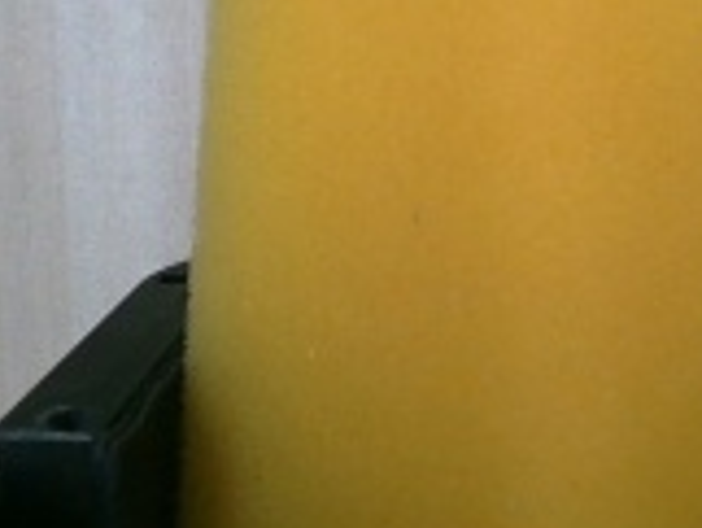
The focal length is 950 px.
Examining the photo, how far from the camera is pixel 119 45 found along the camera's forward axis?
186 mm

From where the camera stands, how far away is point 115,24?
186mm

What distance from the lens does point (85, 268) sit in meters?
0.185

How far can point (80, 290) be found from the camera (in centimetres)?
18.5

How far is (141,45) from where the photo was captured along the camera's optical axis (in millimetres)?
185

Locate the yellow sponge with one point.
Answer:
(643, 255)

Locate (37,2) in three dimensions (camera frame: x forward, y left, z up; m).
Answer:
(0.188, 0.058, 0.050)

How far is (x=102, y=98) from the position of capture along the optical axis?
186 mm

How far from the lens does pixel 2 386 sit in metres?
0.186

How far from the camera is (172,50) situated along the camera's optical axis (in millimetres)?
184

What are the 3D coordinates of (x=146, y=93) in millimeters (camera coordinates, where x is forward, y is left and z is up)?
(184, 37, 32)
